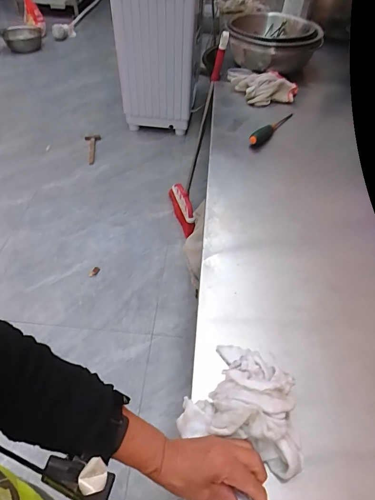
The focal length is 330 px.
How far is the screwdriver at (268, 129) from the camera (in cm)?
92.1
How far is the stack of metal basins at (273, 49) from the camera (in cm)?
120.5
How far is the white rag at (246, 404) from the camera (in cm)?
43.4
